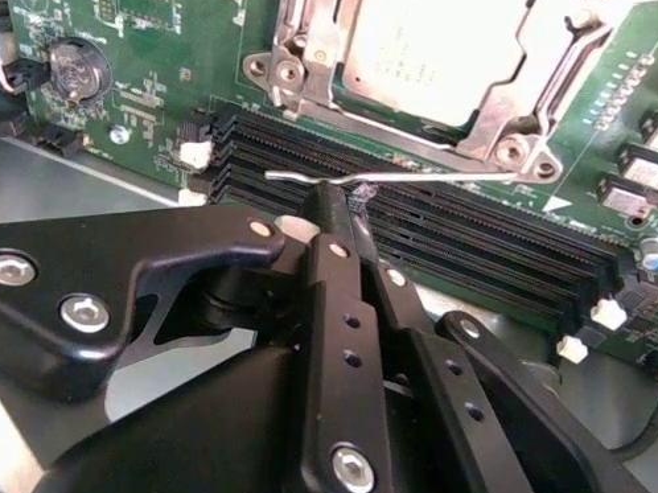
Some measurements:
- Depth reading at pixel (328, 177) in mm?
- about 182 mm
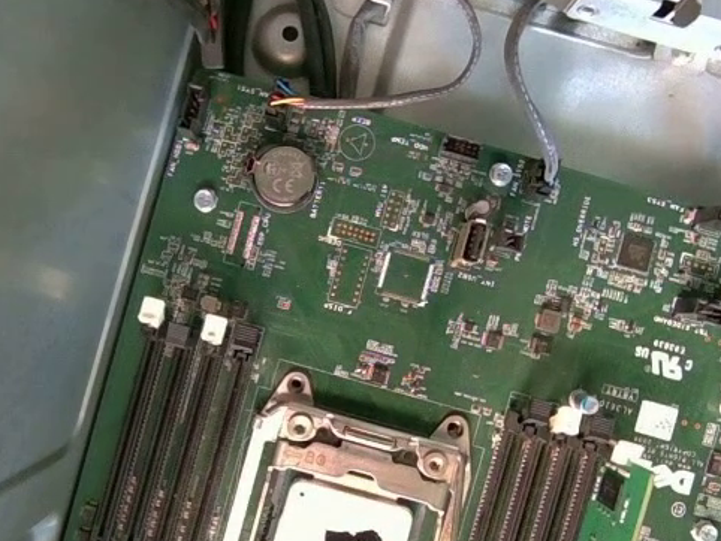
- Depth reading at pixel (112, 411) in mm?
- about 192 mm
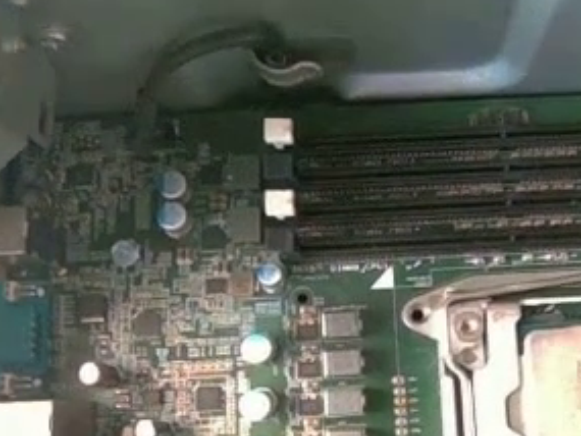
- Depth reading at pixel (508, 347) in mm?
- about 211 mm
